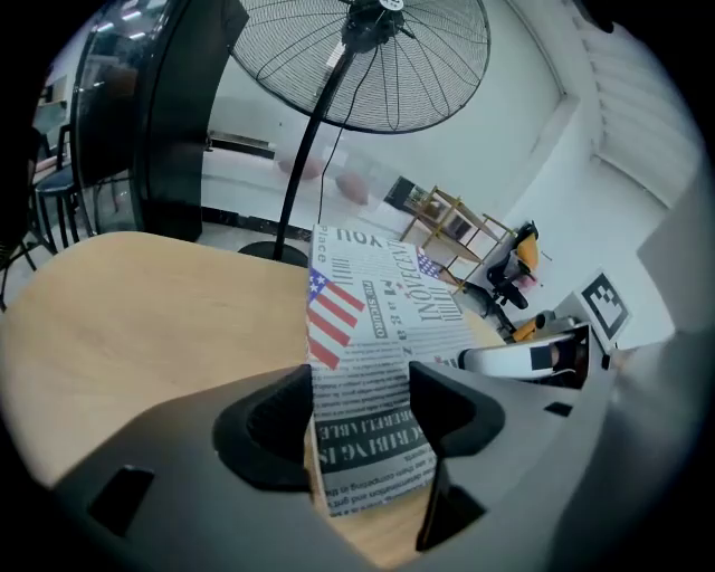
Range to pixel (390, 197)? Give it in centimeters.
Around 114.9 centimeters.
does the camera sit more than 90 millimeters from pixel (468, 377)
nope
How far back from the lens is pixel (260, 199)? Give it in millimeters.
Approximately 759 millimeters.
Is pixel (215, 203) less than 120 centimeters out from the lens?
yep
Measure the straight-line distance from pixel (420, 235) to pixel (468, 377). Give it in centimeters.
~123.6 centimeters
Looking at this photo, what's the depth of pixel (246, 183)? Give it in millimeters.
I'd say 687 millimeters.
